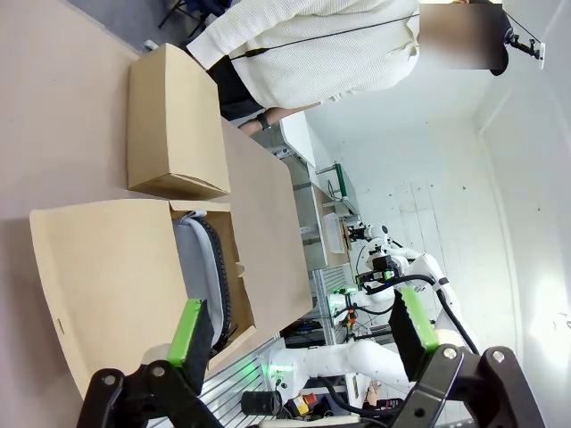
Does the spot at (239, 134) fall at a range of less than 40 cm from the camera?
No
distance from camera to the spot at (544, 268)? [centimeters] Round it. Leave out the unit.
222
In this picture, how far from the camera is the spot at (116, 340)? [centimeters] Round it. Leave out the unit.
29
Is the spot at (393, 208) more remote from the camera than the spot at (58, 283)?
Yes
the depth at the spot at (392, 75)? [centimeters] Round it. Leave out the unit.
86
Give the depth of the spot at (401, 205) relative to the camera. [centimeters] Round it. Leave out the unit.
321
